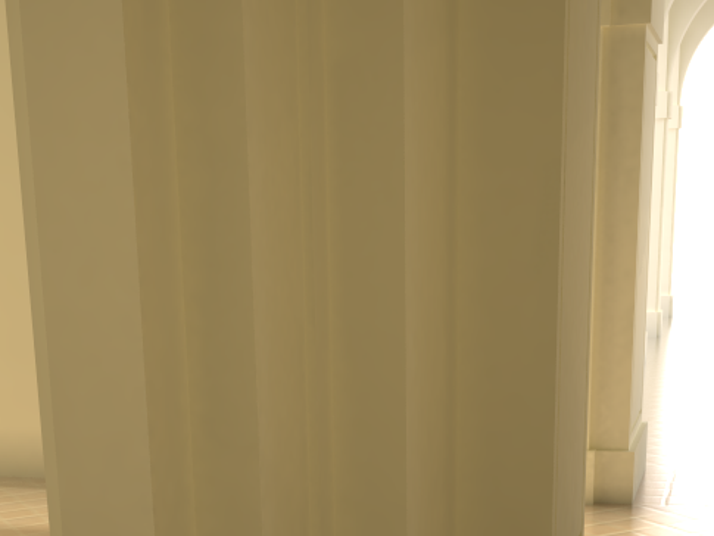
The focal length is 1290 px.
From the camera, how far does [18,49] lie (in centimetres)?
463

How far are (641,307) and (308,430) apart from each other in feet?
21.2

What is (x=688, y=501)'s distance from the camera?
10.3 metres

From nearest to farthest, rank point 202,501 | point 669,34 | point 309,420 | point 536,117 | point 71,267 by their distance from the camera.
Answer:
point 71,267, point 202,501, point 309,420, point 536,117, point 669,34

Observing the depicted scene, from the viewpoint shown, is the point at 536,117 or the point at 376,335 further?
the point at 536,117

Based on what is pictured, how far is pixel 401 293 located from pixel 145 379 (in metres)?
1.27

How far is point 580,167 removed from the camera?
6591 mm

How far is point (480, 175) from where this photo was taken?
19.7ft

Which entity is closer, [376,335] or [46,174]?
[46,174]

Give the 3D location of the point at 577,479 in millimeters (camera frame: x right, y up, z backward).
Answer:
(1193, -1122, -6938)

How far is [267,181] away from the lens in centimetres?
460

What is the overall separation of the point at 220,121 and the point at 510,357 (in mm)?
2118

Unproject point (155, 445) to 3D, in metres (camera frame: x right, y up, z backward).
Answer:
(-0.67, -0.58, -4.25)

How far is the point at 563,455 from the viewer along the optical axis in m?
6.29

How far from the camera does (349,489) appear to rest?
204 inches

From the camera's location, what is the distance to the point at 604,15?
1012cm

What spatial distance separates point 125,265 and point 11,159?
311 inches

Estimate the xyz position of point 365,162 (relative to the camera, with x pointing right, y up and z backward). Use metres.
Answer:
(0.03, 0.38, -5.11)

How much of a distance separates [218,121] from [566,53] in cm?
205

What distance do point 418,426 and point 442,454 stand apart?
495 mm

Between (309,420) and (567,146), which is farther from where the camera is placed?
(567,146)

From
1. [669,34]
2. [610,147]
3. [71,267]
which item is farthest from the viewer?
[669,34]

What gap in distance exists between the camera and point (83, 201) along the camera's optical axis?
166 inches
